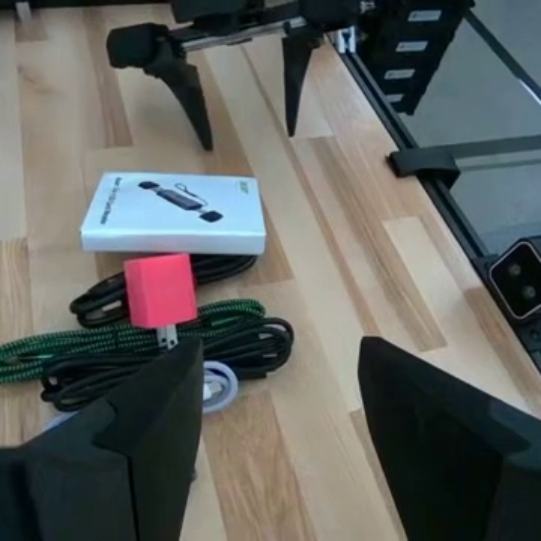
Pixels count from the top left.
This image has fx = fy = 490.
> Which vertical edge of the frame is not the closest one to the red plug near <160, 284>, left or right?
Right.
> Looking at a transparency of this image from the side where it reads correctly, is the white box near <157, 211> to the left or right?
Left.
